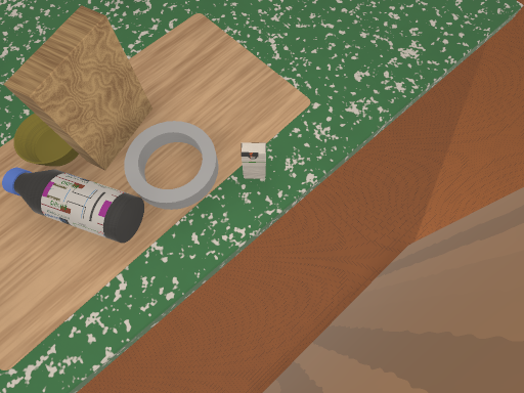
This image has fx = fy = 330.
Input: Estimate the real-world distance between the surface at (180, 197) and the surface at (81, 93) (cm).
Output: approximately 14 cm
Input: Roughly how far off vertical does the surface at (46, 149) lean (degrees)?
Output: approximately 90°
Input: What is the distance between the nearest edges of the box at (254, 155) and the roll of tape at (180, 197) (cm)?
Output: approximately 3 cm
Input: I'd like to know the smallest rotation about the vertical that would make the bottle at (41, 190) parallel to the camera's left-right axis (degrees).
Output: approximately 19°
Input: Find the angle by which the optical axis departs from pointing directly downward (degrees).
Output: approximately 21°
